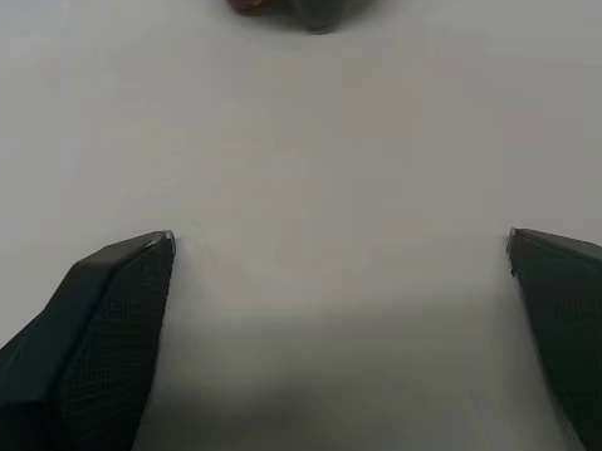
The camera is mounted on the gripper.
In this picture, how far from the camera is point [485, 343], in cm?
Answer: About 9.5cm.
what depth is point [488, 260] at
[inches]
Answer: About 4.0in from the camera.
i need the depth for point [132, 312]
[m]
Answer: Around 0.078m.
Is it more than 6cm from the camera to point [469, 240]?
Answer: yes
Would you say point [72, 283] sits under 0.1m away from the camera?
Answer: yes
